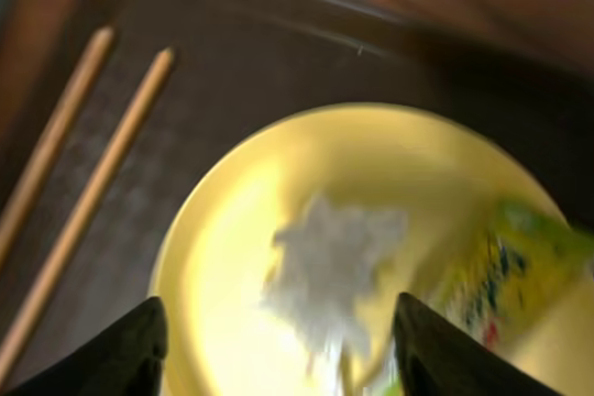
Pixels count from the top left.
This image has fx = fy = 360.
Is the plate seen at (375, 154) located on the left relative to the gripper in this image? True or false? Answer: False.
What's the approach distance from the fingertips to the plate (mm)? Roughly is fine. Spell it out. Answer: Ninety-seven millimetres.
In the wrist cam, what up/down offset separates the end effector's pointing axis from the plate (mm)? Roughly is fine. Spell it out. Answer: Up seventeen millimetres.
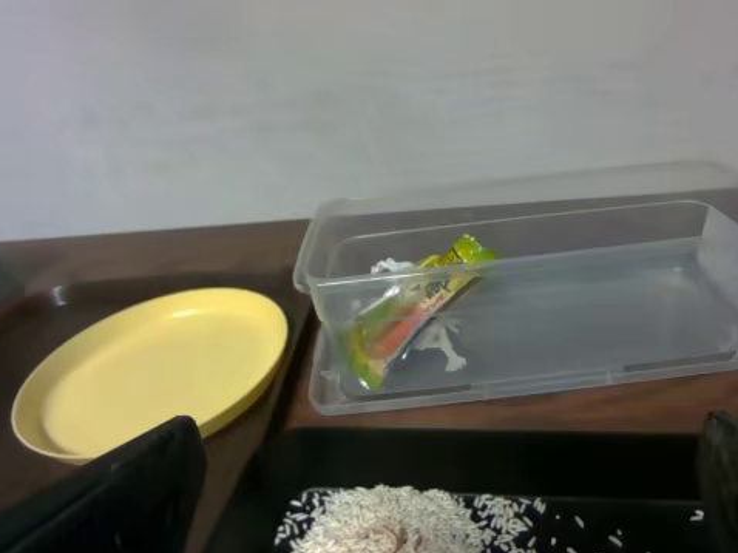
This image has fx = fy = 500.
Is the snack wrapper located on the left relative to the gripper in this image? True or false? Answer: True.
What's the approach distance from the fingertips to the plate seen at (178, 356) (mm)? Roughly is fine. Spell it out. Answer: Two hundred sixty-three millimetres.
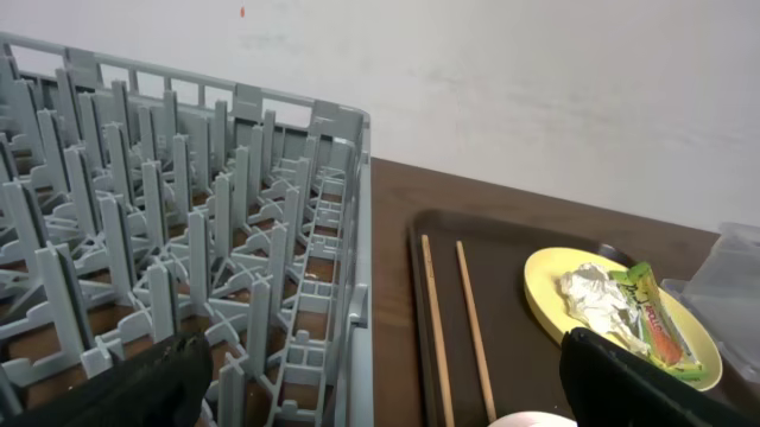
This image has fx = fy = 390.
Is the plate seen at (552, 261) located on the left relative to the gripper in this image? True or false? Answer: False.
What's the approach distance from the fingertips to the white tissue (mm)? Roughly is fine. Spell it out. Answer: Two hundred twenty-five millimetres.
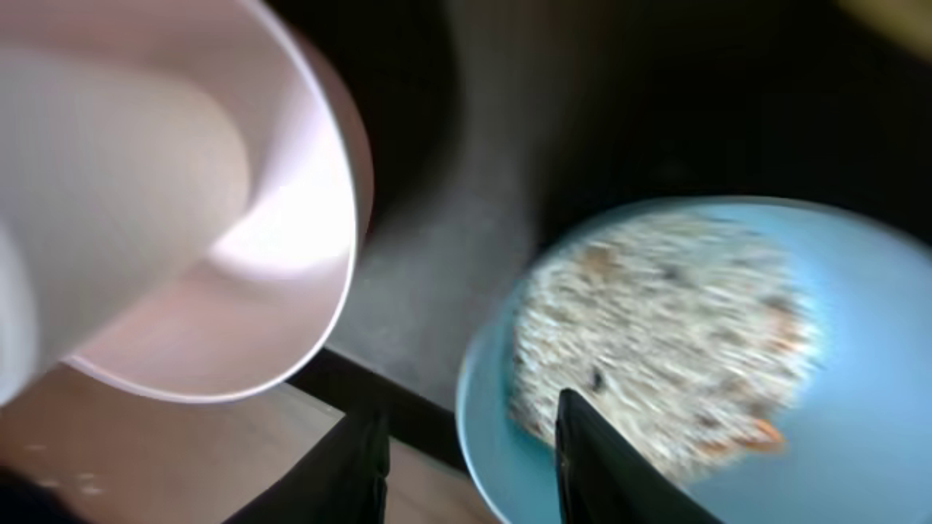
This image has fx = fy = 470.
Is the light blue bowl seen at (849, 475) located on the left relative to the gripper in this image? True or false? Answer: False.
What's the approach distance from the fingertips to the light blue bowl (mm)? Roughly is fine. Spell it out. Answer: Thirty-five millimetres.
